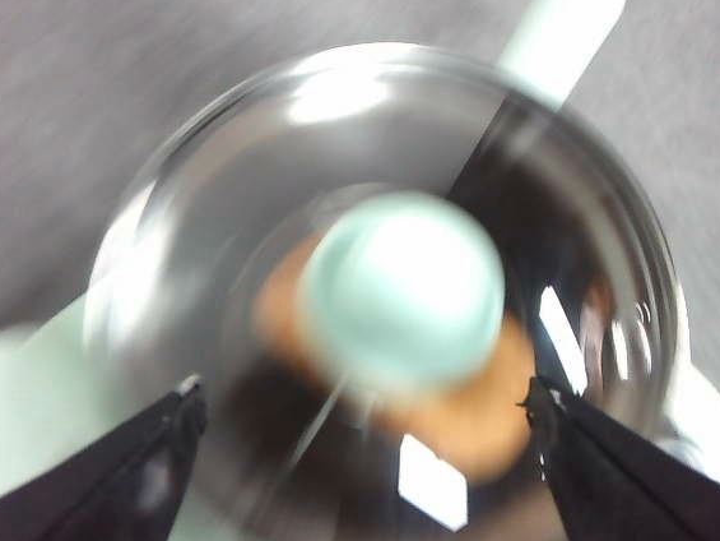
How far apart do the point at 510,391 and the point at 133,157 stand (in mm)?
240

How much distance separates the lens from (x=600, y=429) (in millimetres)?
96

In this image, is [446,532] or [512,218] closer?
[446,532]

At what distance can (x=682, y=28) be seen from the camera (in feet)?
1.142

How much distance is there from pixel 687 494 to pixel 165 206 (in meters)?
0.154

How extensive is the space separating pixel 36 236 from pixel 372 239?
8.64 inches

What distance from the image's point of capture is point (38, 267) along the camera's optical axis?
11.94 inches

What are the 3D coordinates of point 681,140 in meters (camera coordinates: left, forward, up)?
(-0.186, 0.333, 0.075)

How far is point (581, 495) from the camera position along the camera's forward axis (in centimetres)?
9.8

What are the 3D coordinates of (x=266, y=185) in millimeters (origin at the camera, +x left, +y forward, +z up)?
(31, 193, 28)

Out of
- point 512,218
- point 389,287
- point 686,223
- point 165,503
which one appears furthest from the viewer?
point 686,223

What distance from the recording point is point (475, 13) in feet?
1.130

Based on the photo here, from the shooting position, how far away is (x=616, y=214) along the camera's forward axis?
0.182m

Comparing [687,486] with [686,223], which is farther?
[686,223]

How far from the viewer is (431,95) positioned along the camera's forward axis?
0.635 feet

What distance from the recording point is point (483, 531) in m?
0.172

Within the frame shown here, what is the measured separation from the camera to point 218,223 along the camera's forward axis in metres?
0.188

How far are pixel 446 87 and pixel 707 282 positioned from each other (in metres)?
0.215

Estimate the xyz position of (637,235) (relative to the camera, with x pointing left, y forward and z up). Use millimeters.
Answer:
(-86, 179, 11)

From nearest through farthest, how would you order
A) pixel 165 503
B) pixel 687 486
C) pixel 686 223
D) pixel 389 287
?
pixel 687 486 → pixel 165 503 → pixel 389 287 → pixel 686 223

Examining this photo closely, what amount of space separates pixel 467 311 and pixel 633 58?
25.7 centimetres

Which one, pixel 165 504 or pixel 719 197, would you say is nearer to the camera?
pixel 165 504

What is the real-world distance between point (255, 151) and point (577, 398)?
12.6 centimetres
